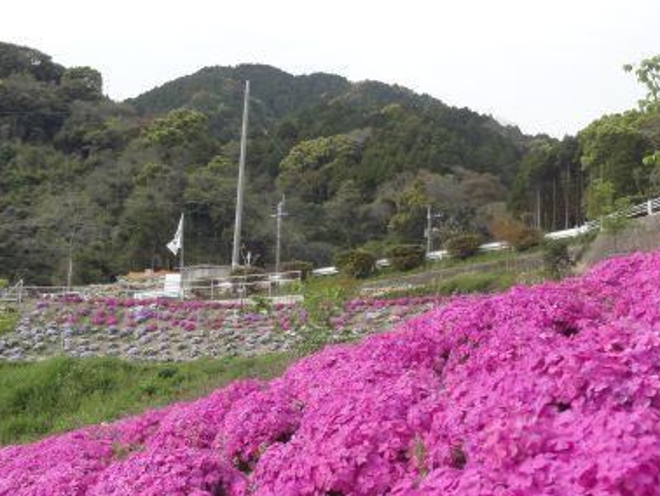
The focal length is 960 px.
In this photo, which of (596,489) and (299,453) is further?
(299,453)

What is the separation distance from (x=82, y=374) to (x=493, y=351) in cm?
1785

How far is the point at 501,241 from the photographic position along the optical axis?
40.1 meters

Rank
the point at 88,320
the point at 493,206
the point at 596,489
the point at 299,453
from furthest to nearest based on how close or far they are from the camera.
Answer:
the point at 493,206
the point at 88,320
the point at 299,453
the point at 596,489

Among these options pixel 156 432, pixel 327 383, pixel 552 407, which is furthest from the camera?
pixel 156 432

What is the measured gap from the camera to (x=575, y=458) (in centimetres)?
353

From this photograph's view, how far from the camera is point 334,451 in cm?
502

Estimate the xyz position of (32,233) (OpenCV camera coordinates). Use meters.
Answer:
(-18.65, -0.94, 59.78)

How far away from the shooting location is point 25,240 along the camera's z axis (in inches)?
2318

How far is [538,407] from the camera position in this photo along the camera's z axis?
164 inches

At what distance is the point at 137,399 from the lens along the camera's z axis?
19737mm

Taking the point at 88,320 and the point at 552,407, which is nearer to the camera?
the point at 552,407

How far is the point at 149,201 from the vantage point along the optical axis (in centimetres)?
6029

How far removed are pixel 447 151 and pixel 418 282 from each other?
36.0 meters

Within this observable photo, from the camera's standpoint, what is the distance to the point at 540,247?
110ft

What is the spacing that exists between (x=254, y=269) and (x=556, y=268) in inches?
805

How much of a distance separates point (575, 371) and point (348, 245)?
186 feet

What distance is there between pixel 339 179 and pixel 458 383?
64.4 meters

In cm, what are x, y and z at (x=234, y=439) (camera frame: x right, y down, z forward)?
(-68, 137, 685)

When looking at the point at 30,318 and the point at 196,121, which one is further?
the point at 196,121

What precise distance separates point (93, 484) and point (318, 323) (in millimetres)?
9410

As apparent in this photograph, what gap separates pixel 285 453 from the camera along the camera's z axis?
587cm

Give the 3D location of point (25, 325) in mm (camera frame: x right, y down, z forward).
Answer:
(-9344, 2374, 29096)
